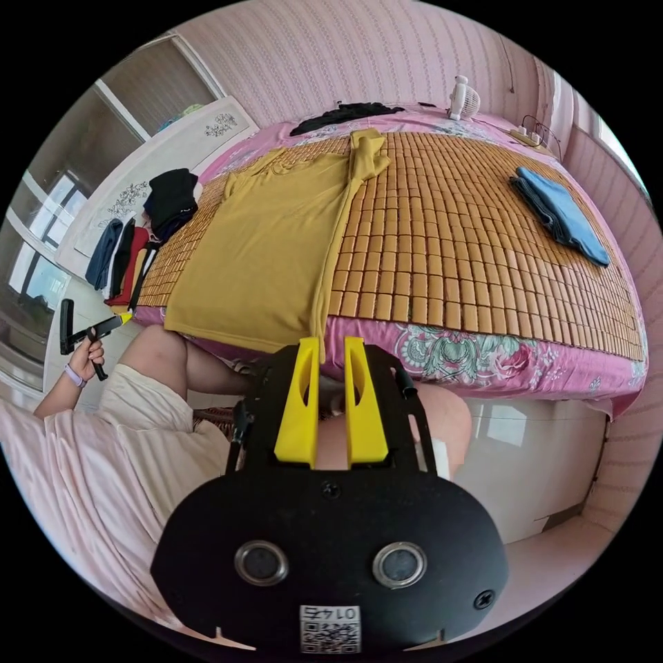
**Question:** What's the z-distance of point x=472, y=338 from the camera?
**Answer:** 0.216m

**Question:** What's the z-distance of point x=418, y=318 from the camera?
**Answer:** 0.237m

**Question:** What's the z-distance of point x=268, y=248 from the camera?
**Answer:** 0.356m

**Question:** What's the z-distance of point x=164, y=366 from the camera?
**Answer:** 0.352m

